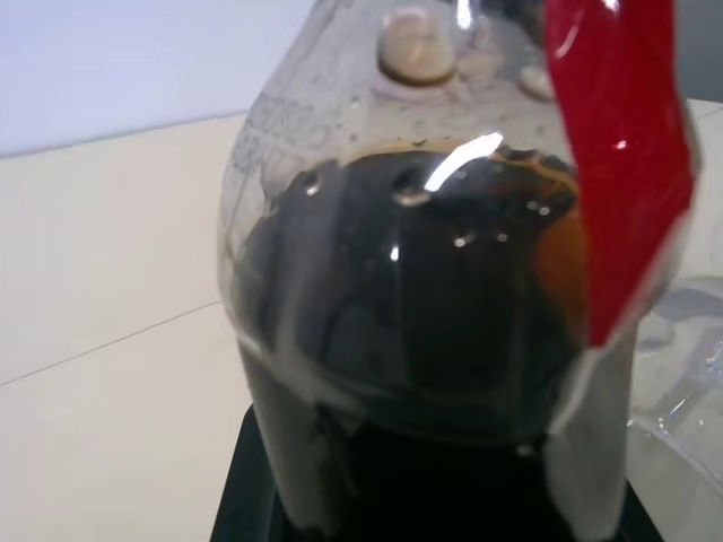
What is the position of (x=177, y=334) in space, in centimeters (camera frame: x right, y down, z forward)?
(-9.9, 3.2, 24.2)

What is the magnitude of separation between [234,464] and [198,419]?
0.454 feet

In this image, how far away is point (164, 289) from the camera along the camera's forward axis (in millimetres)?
278

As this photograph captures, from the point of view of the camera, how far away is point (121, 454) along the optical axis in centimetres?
18.1

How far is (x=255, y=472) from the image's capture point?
0.064 m

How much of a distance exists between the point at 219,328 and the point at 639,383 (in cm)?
20.8

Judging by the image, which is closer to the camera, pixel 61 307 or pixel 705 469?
pixel 705 469

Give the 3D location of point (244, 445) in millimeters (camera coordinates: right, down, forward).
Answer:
(-19, 28, 72)

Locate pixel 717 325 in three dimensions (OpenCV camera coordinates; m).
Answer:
(0.181, 0.025, 0.223)

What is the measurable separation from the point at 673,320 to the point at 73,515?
283 millimetres

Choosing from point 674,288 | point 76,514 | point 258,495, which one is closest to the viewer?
point 258,495

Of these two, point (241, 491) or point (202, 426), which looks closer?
point (241, 491)

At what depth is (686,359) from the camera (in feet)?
0.673

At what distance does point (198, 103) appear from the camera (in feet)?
1.860

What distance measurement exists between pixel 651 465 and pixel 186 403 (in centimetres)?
19.1

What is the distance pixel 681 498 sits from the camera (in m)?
0.154

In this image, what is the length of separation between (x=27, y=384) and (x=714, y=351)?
0.332 meters

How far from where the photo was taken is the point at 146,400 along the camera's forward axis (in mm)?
205

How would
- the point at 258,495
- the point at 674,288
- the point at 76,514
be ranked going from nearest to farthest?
the point at 258,495
the point at 76,514
the point at 674,288

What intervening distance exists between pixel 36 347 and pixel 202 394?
109 mm

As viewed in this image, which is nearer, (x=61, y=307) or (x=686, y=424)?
(x=686, y=424)

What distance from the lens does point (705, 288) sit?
0.251 m

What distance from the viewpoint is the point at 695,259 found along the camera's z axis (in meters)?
0.278
